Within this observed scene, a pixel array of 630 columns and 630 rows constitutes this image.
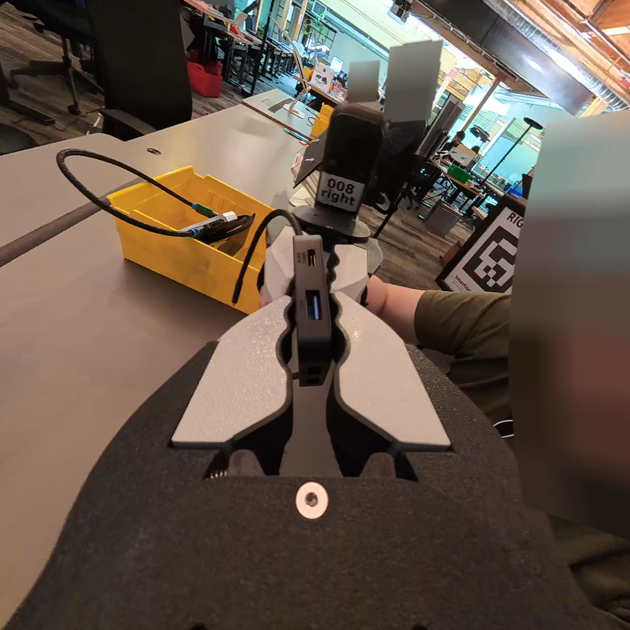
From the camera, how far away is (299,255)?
5.04 inches

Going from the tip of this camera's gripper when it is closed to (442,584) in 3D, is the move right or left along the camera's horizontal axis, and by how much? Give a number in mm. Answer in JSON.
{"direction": "right", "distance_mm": 21}

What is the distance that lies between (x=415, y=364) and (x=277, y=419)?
48mm

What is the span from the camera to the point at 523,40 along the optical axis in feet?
14.163

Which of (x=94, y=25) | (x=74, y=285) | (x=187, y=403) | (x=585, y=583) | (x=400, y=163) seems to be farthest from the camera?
(x=400, y=163)

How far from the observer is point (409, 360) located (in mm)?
88

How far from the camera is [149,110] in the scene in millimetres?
1137

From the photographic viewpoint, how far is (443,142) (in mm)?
1636

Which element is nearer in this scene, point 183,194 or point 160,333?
point 160,333

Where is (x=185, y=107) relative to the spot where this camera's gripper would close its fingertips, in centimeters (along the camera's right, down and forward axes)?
(-63.7, -101.4, 115.6)

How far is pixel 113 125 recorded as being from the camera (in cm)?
100.7

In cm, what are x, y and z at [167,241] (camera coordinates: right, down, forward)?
(-20.9, -10.4, 37.3)

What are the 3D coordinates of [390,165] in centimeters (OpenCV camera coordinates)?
(54.8, -108.4, 191.7)

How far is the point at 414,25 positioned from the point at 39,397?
292.64 inches

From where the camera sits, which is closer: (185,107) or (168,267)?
(168,267)

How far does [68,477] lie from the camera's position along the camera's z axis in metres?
0.235

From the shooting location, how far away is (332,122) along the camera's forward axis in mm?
198

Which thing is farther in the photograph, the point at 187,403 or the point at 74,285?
the point at 74,285

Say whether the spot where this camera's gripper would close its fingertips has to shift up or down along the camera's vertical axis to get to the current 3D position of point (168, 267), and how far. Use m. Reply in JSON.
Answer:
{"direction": "up", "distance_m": 0.065}

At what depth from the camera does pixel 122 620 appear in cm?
3.7

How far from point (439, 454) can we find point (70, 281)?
47.1 cm

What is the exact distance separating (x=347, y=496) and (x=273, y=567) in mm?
16

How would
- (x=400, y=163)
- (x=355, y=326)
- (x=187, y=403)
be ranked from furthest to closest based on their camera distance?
(x=400, y=163), (x=355, y=326), (x=187, y=403)

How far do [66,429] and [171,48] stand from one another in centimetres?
160.2

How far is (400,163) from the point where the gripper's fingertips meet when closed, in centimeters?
213.0

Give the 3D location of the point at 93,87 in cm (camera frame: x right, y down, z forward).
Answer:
(-195.6, -200.9, 233.6)

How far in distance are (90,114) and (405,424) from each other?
3.137 m
